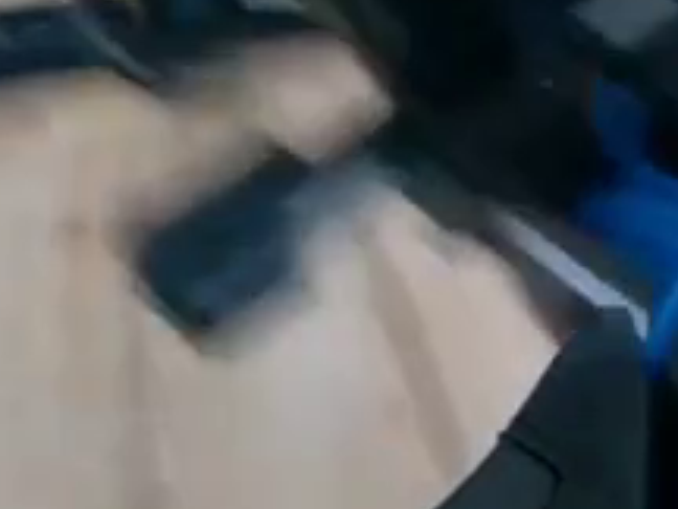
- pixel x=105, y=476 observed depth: 39.3 centimeters
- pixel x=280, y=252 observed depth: 19.9 centimeters
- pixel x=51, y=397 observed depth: 42.6 centimeters
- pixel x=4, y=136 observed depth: 58.1 centimeters
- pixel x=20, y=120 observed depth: 59.1 centimeters
